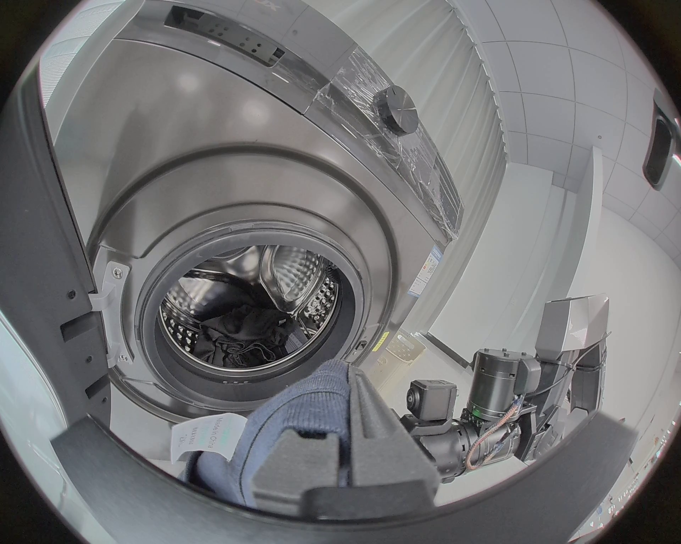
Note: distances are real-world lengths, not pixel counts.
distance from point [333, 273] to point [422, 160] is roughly 8.5in
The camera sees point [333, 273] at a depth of 11.9in.
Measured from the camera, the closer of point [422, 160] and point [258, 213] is point [258, 213].
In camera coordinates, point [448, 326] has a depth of 84.2in.
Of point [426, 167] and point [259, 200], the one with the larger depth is point [426, 167].
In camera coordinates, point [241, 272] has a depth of 17.4in.
